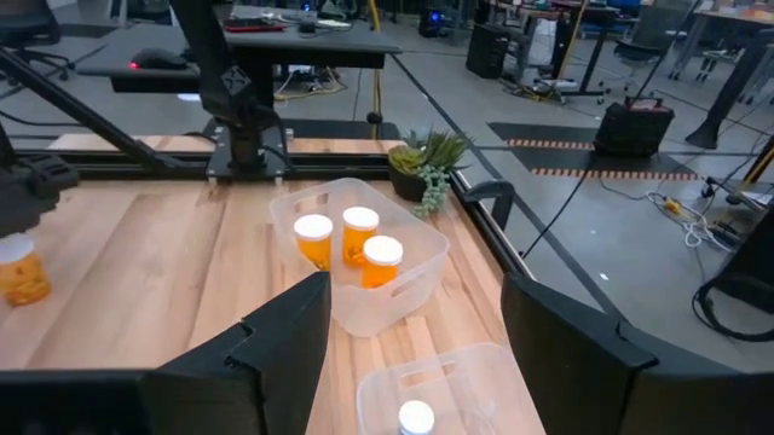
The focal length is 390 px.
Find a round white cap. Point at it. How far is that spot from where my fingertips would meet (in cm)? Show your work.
Where the fingertips would meet: pixel (422, 286), depth ≈ 10.9 cm
Round white cap: pixel (415, 415), depth ≈ 29.6 cm
Ahead = object depth − fingertip depth = 29.6 − 10.9 = 18.7 cm
Right of the fingertips ≈ 1.3 cm
Down from the fingertips ≈ 12.9 cm
Total distance = √(ahead² + right² + down²) = √(18.7² + 1.3² + 12.9²) = 22.8 cm
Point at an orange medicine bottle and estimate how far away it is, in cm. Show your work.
Pixel: (360, 218)
Edges: (360, 207), (360, 265)
Span in the image = 265 − 207 = 58 px
Physical span ≈ 7.6 cm
Depth = focal length × physical span ÷ span in the image = 390 × 7.6 ÷ 58 = 51.1 cm
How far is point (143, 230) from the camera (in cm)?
54.2
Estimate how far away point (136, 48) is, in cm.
106.8
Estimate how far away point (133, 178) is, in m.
0.643
